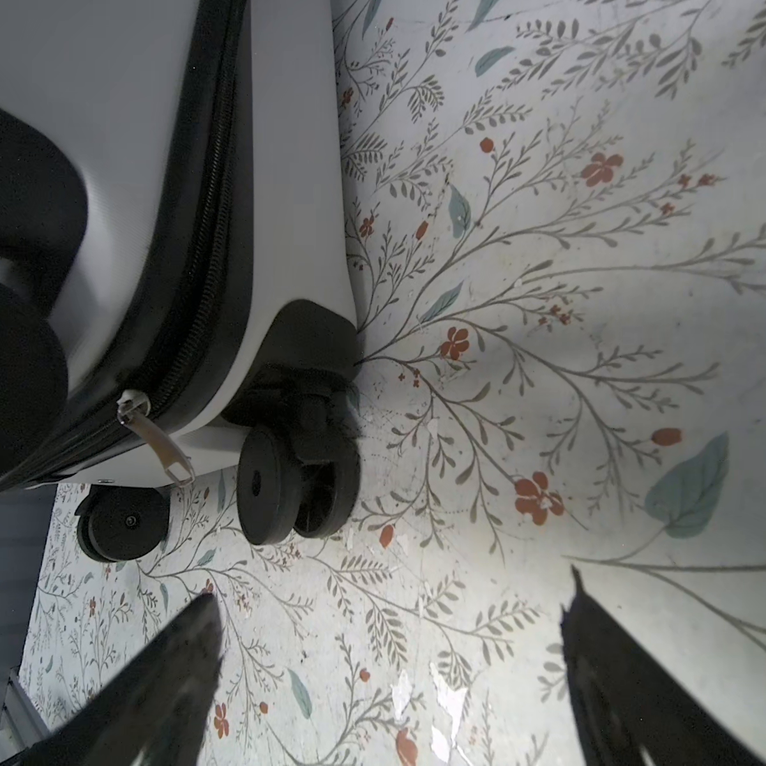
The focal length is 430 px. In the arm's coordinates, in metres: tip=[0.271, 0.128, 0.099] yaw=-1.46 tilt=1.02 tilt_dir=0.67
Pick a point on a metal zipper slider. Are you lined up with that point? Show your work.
Metal zipper slider: pixel (133, 403)
Going straight down, the gripper lands at: (547, 582)
Error right in the picture ~ -0.101 m
Error up in the picture ~ 0.060 m
Picture right, in the arm's axes = (cos(yaw), sin(yaw)) = (cos(-1.46), sin(-1.46)) = (0.111, -0.994)
Picture up, in the arm's axes = (-sin(yaw), cos(yaw)) = (0.994, 0.111)
Move = error right * picture right + error up * picture up = -0.101 * (0.111, -0.994) + 0.060 * (0.994, 0.111) = (0.048, 0.107) m
New position = tip + move = (0.271, 0.128) + (0.048, 0.107) = (0.319, 0.235) m
Distance to move = sqrt(0.048**2 + 0.107**2) = 0.117 m
Lined up (within 0.02 m)? 0.117 >= 0.02, so no
